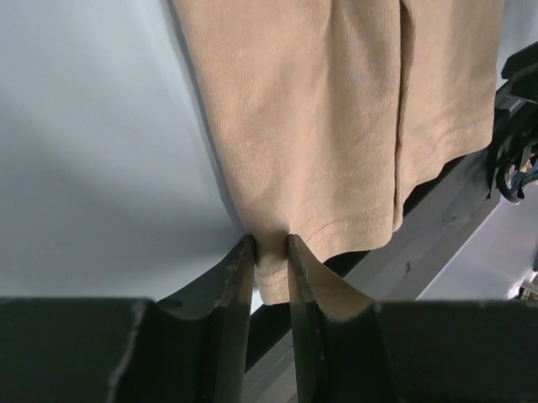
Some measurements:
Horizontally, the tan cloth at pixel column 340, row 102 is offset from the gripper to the right.
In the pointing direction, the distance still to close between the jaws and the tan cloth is 4.8 centimeters.
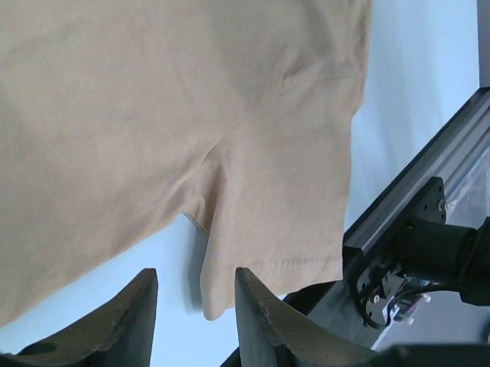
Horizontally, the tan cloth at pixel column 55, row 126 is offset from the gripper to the left.
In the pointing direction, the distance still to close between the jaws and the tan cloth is 7.6 centimeters.
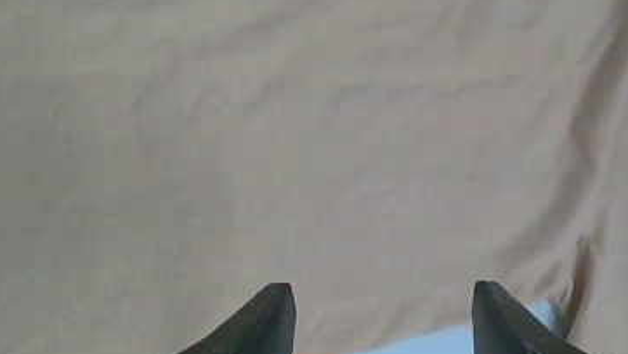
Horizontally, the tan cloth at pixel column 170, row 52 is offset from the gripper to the left.
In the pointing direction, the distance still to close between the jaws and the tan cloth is 10.4 centimeters.
